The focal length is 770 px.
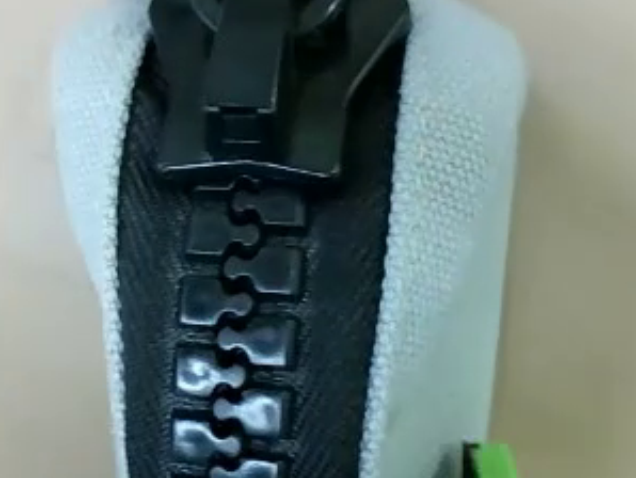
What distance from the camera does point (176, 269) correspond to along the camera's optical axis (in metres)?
0.088

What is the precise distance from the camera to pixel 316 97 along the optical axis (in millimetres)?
91

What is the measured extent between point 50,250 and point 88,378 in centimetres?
3.4

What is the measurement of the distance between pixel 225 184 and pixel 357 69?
2.1 cm

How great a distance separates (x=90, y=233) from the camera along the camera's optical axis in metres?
0.094

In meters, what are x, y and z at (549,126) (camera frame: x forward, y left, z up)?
(0.172, -0.053, 0.026)

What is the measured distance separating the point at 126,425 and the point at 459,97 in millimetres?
58

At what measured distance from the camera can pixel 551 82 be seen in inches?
6.69

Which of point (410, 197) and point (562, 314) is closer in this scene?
point (410, 197)

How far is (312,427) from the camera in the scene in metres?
0.088

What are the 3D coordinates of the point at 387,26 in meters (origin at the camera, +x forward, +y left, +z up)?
(0.096, -0.009, 0.027)

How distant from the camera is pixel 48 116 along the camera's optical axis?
175 mm

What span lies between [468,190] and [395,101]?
0.55 inches

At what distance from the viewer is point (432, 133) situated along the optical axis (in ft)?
0.301

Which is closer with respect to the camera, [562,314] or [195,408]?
[195,408]

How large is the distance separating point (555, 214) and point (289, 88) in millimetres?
105

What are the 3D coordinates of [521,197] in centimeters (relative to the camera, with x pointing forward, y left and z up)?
(17.5, -4.7, 1.0)

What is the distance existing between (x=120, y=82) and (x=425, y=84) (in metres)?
0.038

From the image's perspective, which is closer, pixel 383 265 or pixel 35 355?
pixel 383 265

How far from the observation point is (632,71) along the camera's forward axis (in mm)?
169

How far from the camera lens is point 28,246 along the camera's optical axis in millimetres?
181
